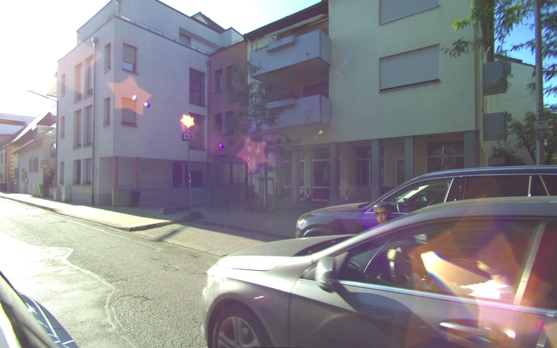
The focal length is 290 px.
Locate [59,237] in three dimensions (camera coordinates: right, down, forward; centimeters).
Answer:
(-570, 168, 770)

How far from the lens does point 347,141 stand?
1305cm

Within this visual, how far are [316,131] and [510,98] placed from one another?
1972 centimetres

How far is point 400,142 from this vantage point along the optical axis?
13.3 meters

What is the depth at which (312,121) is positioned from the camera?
12.5 metres

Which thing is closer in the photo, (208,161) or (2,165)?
(208,161)

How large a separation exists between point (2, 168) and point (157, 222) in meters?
46.9

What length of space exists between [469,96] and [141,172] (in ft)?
56.9

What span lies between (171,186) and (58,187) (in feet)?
27.9

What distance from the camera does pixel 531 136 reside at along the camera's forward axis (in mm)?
22272

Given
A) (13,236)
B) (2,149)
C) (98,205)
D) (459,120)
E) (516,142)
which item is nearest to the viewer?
(13,236)

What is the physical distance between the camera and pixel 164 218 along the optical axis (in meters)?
11.0

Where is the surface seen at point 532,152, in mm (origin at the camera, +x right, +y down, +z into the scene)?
(19858, -1547, 22280)

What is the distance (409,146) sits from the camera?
1316 cm

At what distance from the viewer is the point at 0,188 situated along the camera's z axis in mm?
42953

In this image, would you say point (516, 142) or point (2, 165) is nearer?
point (516, 142)

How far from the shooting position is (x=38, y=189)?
26.1 meters

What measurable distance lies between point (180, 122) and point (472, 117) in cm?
1545

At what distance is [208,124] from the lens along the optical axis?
792 inches

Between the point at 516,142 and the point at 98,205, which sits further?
the point at 516,142

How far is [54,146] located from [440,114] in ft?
84.7

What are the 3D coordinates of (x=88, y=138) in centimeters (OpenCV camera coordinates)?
(-1150, -207, 1796)

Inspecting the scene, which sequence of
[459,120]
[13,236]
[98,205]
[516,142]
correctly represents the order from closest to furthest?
[13,236], [459,120], [98,205], [516,142]
